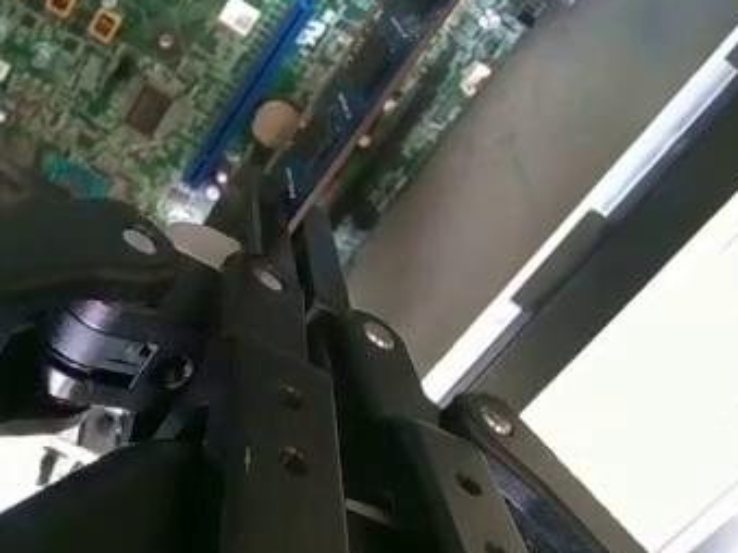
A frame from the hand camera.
Operator: What's the range from the camera to the point at (560, 31)? Reply in plain English.
Robot: Maybe 335 mm.
Operator: What depth does the camera see the point at (397, 120) at? Reply in plain English.
Robot: 360 mm from the camera.
Operator: Which of the point at (630, 543) and the point at (247, 3) is the camera farther from? Reply in plain English.
Robot: Probably the point at (247, 3).
Operator: What's the camera's distance to the point at (730, 373)? Reply in plain English.
Robot: The depth is 487 mm.
Operator: Estimate the distance from the camera to the point at (647, 188). Reply in plain English.
Robot: Around 222 mm.
Operator: What distance separates the point at (630, 543) from the point at (247, 3)? Reply in plain English.
Robot: It's about 278 mm.
Operator: Can you tell how far the point at (340, 386) is from the camera? Reply in plain English.
Robot: Estimated at 114 mm.
